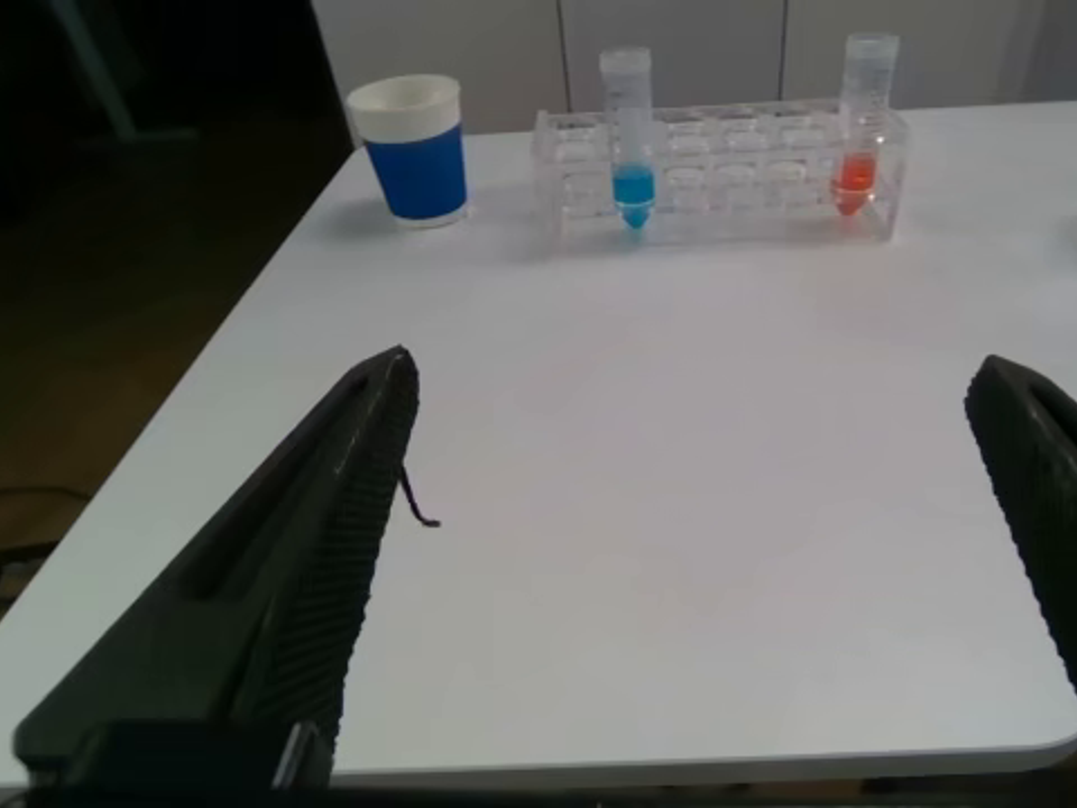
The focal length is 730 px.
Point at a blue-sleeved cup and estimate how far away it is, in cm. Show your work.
Pixel: (404, 111)
Edges: (401, 78), (411, 226)
Size in pixels = √((411 - 401)² + (226 - 78)²) = 148 px
Real size ≈ 10.6 cm
Distance = focal length × real size / size in pixels = 730 × 10.6 / 148 = 52.3 cm
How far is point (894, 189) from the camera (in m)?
0.47
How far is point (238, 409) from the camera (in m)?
0.39
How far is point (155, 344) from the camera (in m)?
1.83
